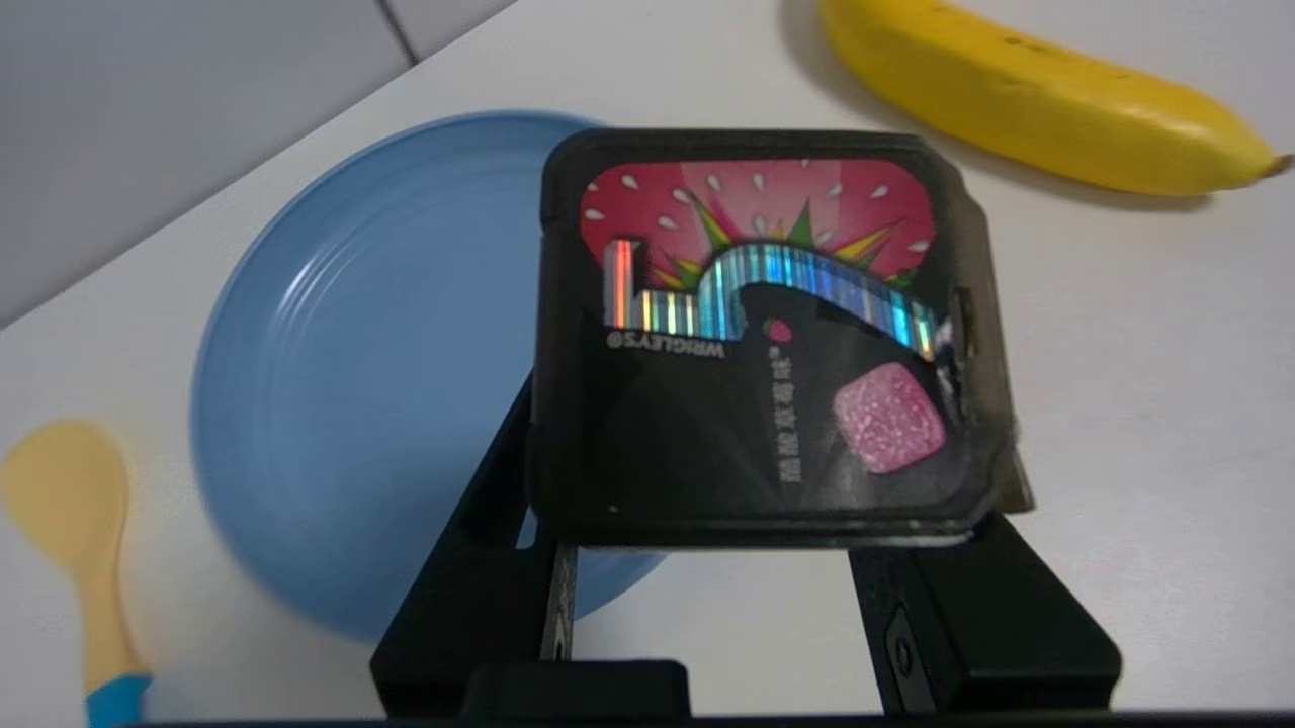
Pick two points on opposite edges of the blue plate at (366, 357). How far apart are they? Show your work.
Real size ≈ 19.9 cm
Edge pixels: (246, 567), (495, 113)
Size in pixels = sqrt((495 - 246)^2 + (567 - 113)^2) = 518 px
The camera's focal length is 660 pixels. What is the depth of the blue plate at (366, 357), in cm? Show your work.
Depth = focal length * real size / size in pixels = 660 * 19.9 / 518 = 25.4 cm
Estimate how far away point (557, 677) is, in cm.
6.7
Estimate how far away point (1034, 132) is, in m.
0.240
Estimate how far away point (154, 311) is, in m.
0.280
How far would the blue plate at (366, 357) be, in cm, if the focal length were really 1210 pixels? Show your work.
Depth = focal length * real size / size in pixels = 1210 * 19.9 / 518 = 46.5 cm
